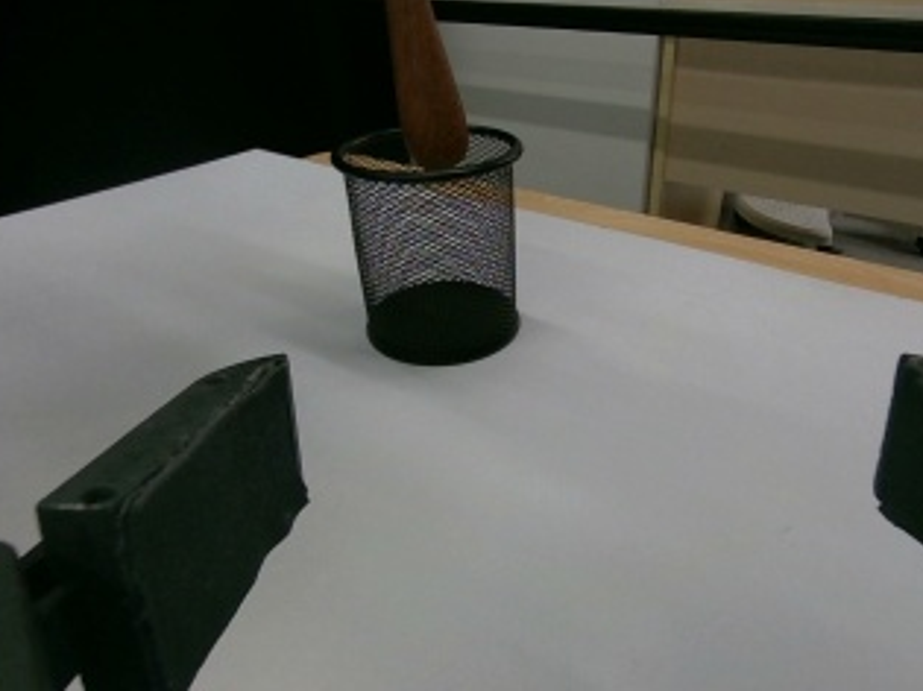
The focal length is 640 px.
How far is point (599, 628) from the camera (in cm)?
19.5
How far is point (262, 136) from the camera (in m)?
1.22
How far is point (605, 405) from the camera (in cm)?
29.3
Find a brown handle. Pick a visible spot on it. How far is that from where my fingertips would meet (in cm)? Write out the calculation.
Where the fingertips would meet: at (579, 376), depth ≈ 11.2 cm
Brown handle: at (429, 98), depth ≈ 28.7 cm
Ahead = object depth - fingertip depth = 28.7 - 11.2 = 17.5 cm
Right of the fingertips ≈ -5.4 cm
Down from the fingertips ≈ -11.5 cm
Straight-line distance = √(ahead² + right² + down²) = √(17.5² + (-5.4)² + (-11.5)²) = 21.6 cm
